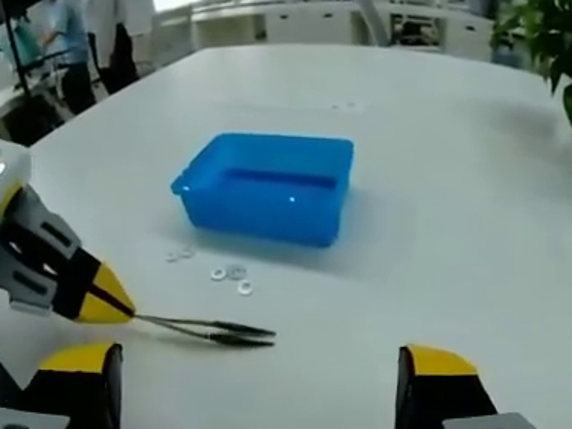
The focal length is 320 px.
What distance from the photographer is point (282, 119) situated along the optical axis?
1.731 ft

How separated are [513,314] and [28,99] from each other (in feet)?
7.049

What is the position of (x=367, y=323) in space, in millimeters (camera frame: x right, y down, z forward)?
(64, 85, 236)

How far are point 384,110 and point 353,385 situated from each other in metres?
0.468

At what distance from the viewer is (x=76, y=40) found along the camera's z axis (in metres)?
1.434

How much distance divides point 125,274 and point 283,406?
200 millimetres

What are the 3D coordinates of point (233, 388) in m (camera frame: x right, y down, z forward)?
(-0.035, 0.125, 0.202)

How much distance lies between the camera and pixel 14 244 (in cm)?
17.1

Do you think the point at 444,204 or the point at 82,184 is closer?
the point at 444,204

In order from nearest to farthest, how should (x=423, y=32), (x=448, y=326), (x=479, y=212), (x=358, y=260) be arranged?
(x=448, y=326) → (x=358, y=260) → (x=479, y=212) → (x=423, y=32)

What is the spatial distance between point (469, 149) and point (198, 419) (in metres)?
0.466

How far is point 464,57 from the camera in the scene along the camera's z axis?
2.043 m

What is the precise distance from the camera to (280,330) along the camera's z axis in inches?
9.38

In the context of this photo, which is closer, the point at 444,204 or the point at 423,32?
the point at 444,204

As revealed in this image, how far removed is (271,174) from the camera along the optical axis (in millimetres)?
391

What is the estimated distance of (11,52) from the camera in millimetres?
1120

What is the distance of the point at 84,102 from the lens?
6.234 feet

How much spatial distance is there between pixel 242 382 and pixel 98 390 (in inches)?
6.19

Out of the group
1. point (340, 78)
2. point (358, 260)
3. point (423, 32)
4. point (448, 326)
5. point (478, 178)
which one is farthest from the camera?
point (423, 32)

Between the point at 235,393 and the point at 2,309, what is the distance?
28.6 cm

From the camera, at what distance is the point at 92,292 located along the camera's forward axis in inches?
8.08

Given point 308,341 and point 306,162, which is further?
point 306,162

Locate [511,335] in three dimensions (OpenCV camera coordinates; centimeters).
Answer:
(18.7, 10.2, 20.2)
